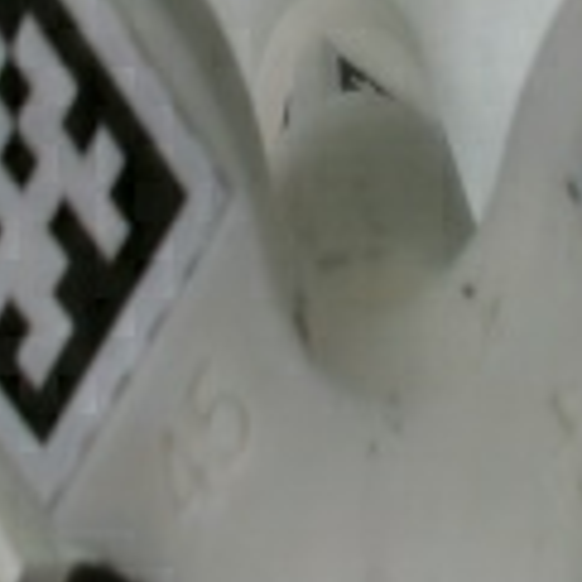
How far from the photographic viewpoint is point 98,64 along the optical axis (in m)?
0.061

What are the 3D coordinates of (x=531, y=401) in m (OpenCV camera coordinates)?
(0.022, 0.006, 0.067)

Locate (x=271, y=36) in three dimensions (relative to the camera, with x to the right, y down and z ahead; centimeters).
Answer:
(-0.4, -3.3, 17.3)

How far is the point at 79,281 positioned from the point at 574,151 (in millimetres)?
42

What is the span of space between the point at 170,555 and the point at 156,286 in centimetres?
1.6

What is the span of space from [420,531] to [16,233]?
0.039 meters

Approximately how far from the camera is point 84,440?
0.227 feet

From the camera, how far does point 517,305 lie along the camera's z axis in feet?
0.214

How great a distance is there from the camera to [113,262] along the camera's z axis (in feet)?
0.213

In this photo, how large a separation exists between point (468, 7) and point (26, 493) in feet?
0.422

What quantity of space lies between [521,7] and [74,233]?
0.133 metres

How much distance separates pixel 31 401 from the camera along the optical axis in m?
0.068

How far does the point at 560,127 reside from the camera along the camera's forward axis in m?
0.062

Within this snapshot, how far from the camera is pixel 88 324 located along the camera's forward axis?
66 millimetres

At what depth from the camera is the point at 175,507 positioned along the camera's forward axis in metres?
0.071

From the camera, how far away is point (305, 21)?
169 mm

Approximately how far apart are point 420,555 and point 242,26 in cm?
11.4

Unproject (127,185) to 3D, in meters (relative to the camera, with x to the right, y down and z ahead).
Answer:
(-0.013, -0.005, 0.063)

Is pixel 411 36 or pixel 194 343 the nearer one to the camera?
pixel 194 343

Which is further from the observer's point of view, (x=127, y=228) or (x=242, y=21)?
(x=242, y=21)

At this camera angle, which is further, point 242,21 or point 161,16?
point 242,21
